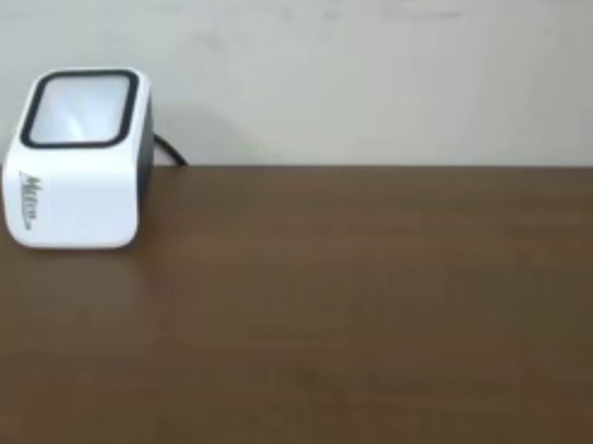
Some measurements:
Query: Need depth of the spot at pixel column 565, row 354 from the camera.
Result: roughly 420 mm
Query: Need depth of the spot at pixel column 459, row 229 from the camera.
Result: roughly 542 mm
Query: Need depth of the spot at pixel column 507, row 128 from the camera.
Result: roughly 626 mm
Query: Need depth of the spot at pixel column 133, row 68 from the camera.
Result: roughly 605 mm
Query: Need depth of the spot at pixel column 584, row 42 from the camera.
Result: roughly 596 mm
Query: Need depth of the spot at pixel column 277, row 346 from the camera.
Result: roughly 418 mm
